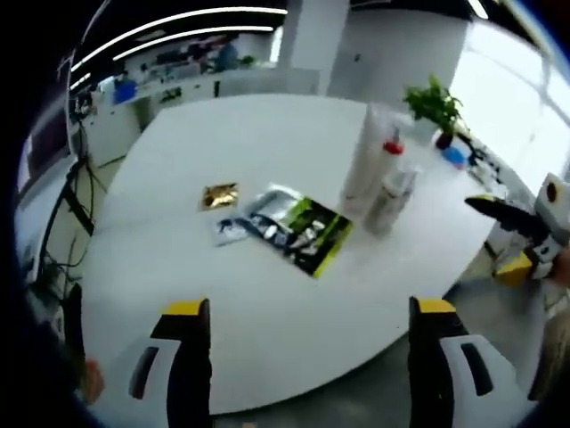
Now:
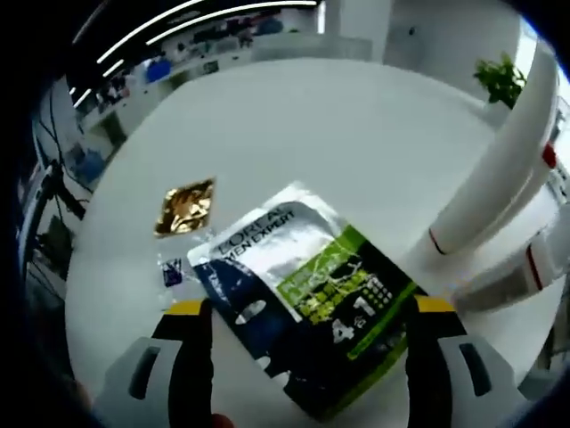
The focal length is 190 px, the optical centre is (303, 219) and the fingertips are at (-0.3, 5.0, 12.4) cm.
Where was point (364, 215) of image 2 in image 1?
[319, 194]
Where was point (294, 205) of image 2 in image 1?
[278, 191]
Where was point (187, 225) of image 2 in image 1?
[224, 204]
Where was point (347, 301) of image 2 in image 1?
[309, 223]
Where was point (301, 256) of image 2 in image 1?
[285, 209]
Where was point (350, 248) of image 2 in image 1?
[306, 205]
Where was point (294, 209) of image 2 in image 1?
[278, 192]
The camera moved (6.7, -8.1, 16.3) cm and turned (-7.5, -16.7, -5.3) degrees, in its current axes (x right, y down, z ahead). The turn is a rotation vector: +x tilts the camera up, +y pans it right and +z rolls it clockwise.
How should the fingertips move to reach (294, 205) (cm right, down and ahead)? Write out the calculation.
Match in image 1: (278, 191)
Lens distortion: small
Without the rotation = (278, 191) rotated by (7.5, 16.7, 5.3) degrees = (338, 165)
Shift in x = 338 − 294 = 44 px
Pixels from centre = 338 − 303 = 35 px
Depth = (focal length × move right − pixels from centre × move ahead) ÷ shift = (190 × 6.7 − 35 × 16.3) ÷ 44 = (1273 − 570.5) ÷ 44 = 702.5 ÷ 44 = 16.0 cm
Right of the camera = (x − centre x) × depth ÷ focal length = (294 − 303) × 16.0 ÷ 190 = -0.8 cm
Down from the camera = (y − centre y) × depth ÷ focal length = (205 − 219) × 16.0 ÷ 190 = -1.2 cm
From the fingertips = (right, down, depth) − fingertips = (-0.8, -1.2, 16.0) − (-0.3, 5.0, 12.4) = (-0.5, -6.2, 3.6) cm
Would the fingertips close on that exact spot? no
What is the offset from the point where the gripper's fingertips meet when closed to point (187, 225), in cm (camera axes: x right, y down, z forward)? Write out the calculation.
Match in image 1: (224, 204)
Lens distortion: large, but it mostly cancels out here
Without the rotation = (224, 204) rotated by (7.5, 16.7, 5.3) degrees = (285, 176)
Shift in x = 285 − 187 = 98 px
Pixels from centre = 285 − 303 = -18 px
Depth = (focal length × move right − pixels from centre × move ahead) ÷ shift = (190 × 6.7 − (-18) × 16.3) ÷ 98 = (1273 − (-293.4)) ÷ 98 = 1566.4 ÷ 98 = 16.0 cm
Right of the camera ≈ -11.4 cm
Down from the camera ≈ 0.6 cm
From the fingertips = (right, down, depth) − fingertips = (-11.4, 0.6, 16.0) − (-0.3, 5.0, 12.4) = (-11.1, -4.4, 3.6) cm
Would the fingertips close on that exact spot? no
